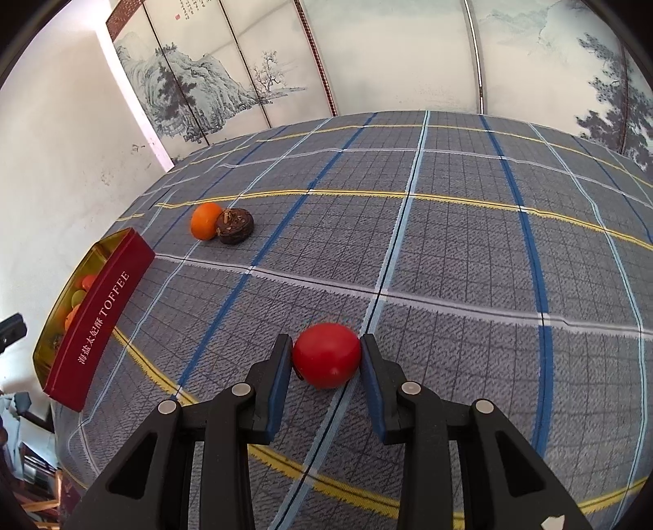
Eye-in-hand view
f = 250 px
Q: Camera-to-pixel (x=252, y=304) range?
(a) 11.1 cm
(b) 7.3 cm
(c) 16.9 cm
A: c
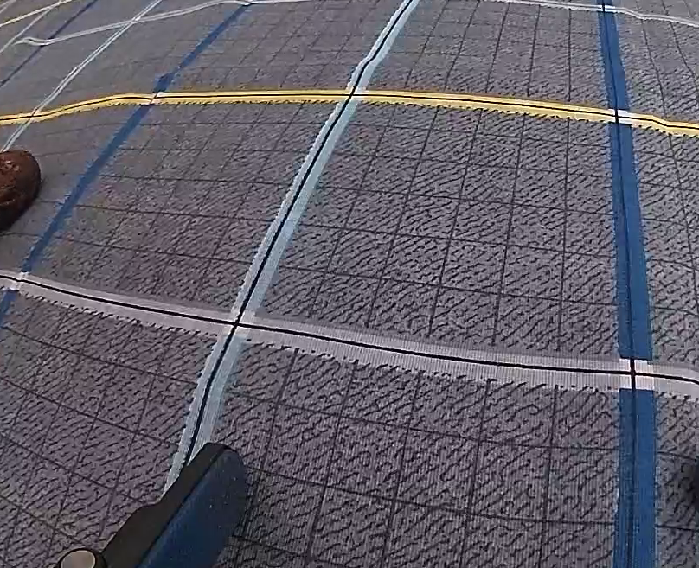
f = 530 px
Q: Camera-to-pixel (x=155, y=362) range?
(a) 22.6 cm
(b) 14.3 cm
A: b
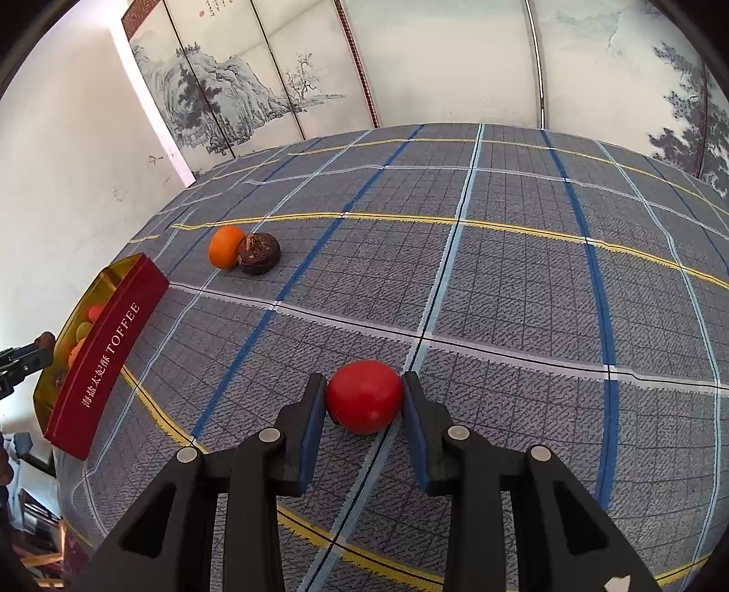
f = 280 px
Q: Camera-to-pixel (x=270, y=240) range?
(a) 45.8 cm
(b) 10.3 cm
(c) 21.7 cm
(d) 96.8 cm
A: c
